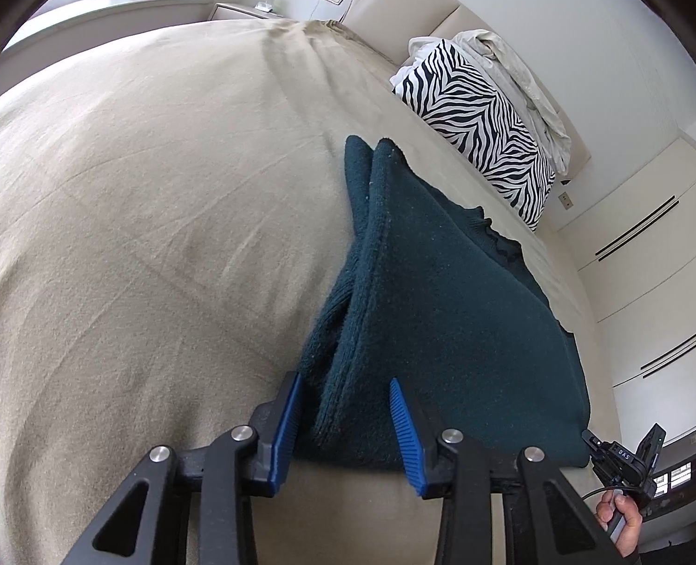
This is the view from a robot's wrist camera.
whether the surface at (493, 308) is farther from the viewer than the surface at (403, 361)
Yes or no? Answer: Yes.
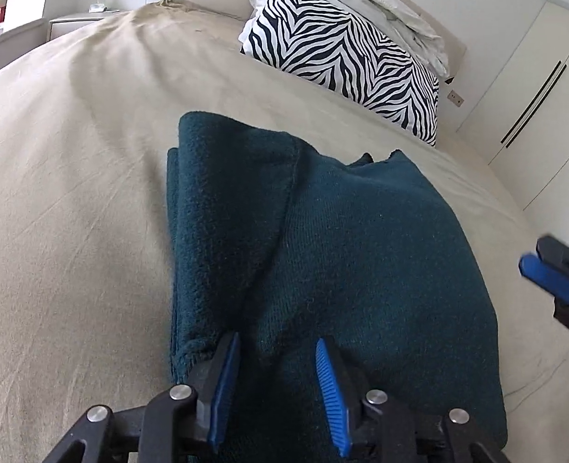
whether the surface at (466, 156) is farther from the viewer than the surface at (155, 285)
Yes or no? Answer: Yes.
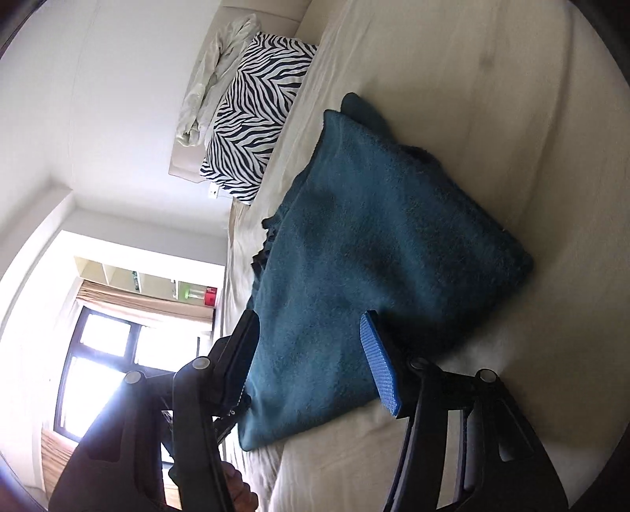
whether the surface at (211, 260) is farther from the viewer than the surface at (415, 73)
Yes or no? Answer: Yes.
